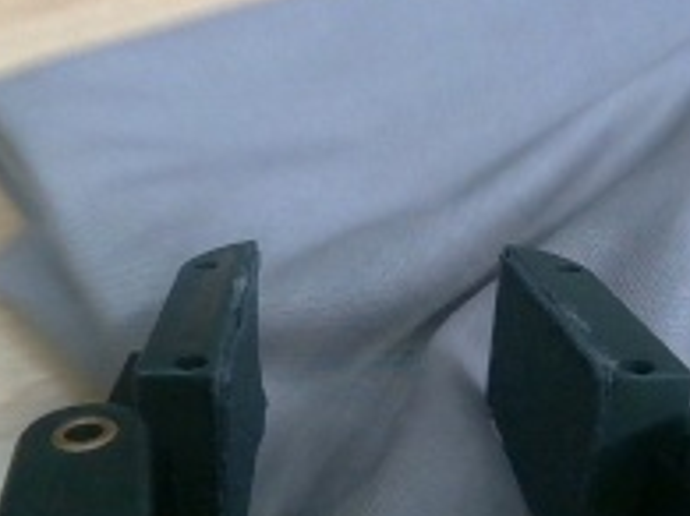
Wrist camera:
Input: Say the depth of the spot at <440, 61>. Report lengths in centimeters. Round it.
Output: Depth: 21 cm.
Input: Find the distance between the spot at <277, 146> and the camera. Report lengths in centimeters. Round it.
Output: Maybe 18 cm.
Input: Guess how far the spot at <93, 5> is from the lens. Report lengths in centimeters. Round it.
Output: Somewhere near 21 cm.
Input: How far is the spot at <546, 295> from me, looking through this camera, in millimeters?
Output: Close to 91 mm.
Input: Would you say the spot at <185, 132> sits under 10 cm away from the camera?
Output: no
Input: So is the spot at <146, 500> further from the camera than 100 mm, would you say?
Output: no
